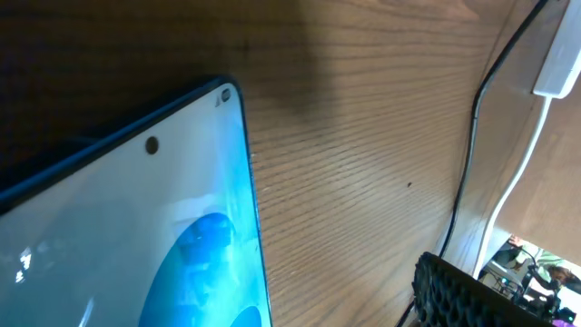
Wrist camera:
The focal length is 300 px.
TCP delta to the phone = left: 38 mm, then up: 22 mm, then back: 17 mm
